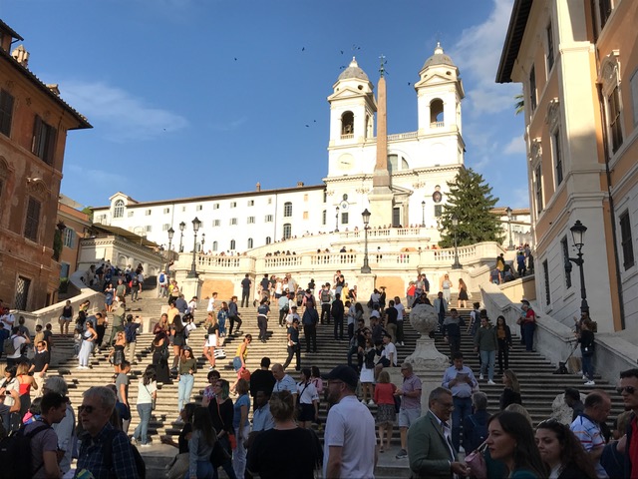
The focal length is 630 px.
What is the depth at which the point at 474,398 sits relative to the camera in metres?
8.55

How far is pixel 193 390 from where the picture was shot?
53.4 ft

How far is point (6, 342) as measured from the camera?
19.4 metres

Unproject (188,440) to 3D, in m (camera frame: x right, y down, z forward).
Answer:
(-1.54, 2.37, 7.40)

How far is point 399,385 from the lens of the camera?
50.6ft

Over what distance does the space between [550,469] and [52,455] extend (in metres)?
3.79

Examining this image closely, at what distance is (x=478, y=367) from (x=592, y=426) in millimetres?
12060

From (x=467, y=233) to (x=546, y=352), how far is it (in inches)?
1503

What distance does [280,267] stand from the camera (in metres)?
39.2

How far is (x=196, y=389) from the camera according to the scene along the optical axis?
1641cm

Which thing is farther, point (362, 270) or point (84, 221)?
point (84, 221)

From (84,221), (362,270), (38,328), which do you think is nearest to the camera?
(38,328)

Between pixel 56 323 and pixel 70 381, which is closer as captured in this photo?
pixel 70 381

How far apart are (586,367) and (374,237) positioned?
140 ft

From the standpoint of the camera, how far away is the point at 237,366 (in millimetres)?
15906

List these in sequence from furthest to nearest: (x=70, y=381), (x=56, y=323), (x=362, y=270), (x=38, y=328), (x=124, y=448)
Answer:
(x=362, y=270) > (x=56, y=323) > (x=38, y=328) > (x=70, y=381) > (x=124, y=448)

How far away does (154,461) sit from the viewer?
1125 cm

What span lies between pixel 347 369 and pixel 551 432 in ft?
6.66

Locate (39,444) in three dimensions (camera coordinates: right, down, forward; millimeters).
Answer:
(-2264, 1659, 5074)

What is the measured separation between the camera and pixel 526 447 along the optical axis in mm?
3910

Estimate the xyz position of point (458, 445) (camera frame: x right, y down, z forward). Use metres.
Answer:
(2.38, 3.53, 10.74)

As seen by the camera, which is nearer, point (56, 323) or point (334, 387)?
point (334, 387)

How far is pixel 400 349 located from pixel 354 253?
19.0 meters
